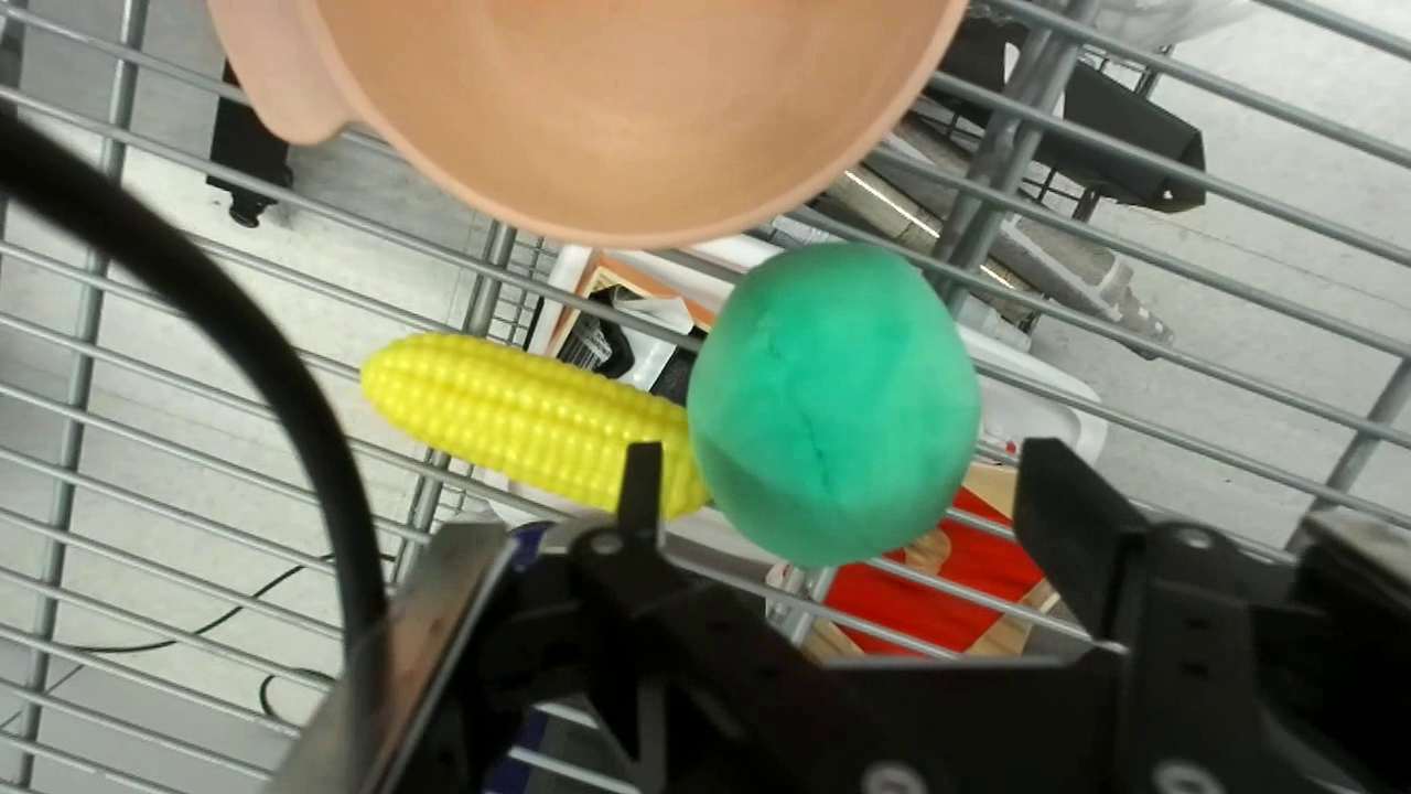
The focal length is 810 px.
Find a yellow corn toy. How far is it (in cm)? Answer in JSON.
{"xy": [529, 419], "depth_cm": 20.5}
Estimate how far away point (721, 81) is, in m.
0.193
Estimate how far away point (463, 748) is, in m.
0.092
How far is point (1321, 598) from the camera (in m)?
0.110
